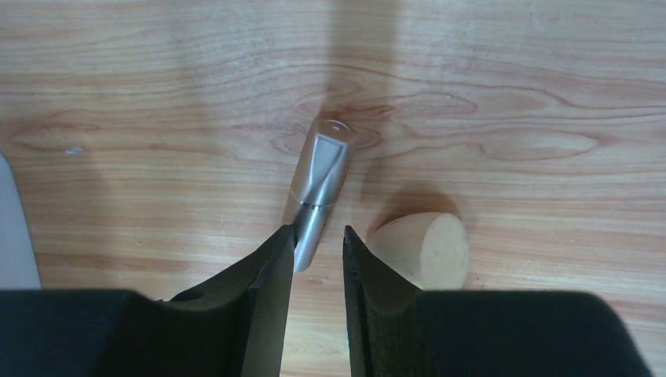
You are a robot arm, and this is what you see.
sideways alignment to the silver tube:
Right: 0.4 cm
the silver tube depth along approach from the fingertips:
0.7 cm
